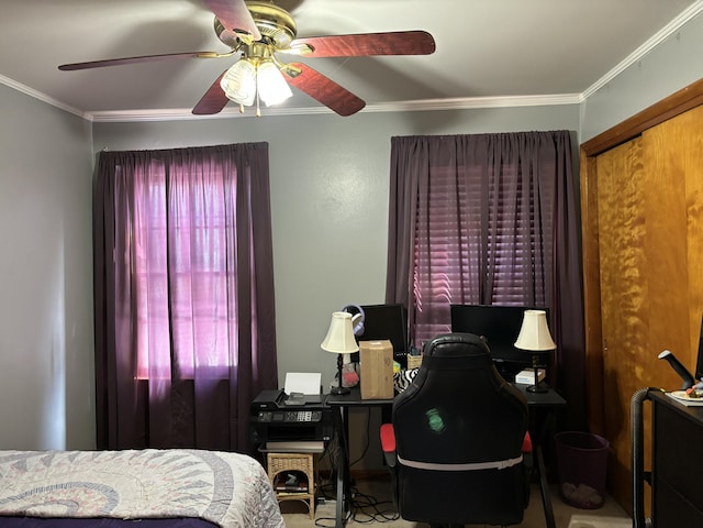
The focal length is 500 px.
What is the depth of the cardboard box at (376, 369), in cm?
269.5
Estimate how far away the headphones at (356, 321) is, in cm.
310.7
